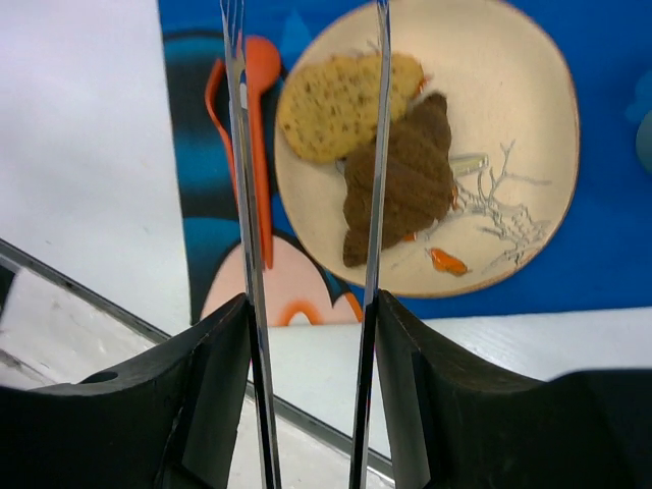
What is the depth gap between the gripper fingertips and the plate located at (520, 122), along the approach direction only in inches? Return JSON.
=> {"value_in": 5.9}
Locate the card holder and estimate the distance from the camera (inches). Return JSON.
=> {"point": null, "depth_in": null}
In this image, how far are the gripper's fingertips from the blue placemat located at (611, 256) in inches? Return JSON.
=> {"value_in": 9.1}
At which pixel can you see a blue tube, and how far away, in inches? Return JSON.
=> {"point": null, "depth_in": null}
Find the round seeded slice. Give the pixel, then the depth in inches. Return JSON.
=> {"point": [331, 102], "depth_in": 10.5}
